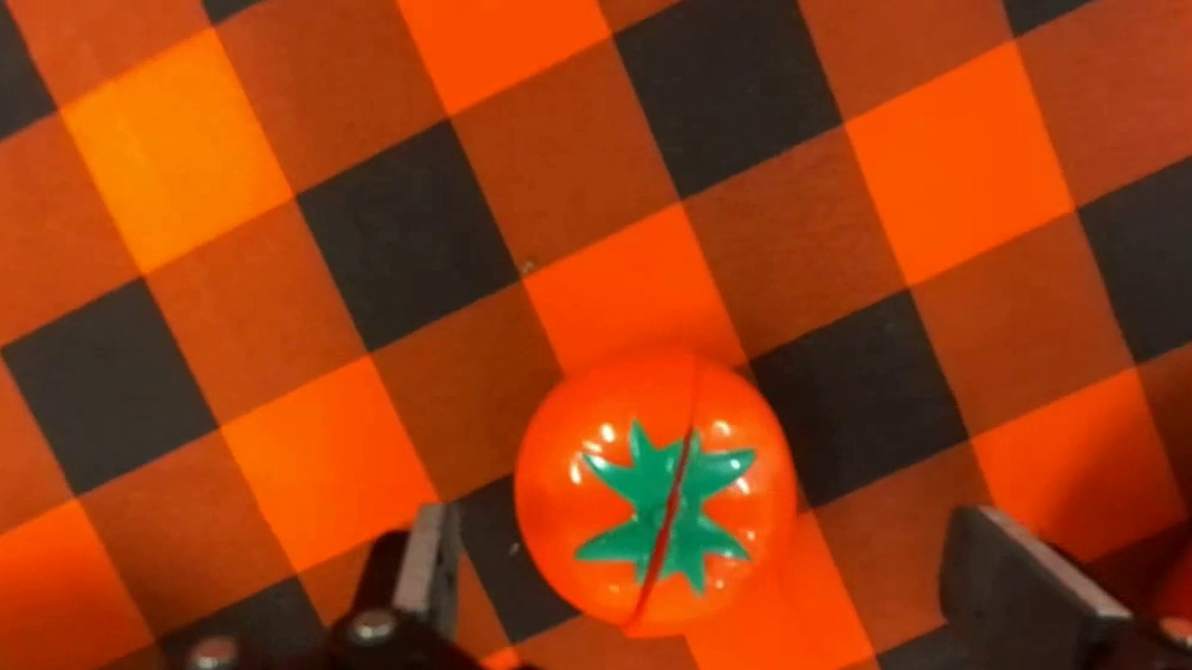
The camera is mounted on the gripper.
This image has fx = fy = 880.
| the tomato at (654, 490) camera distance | 7.3 inches |
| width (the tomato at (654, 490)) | 2.4 inches |
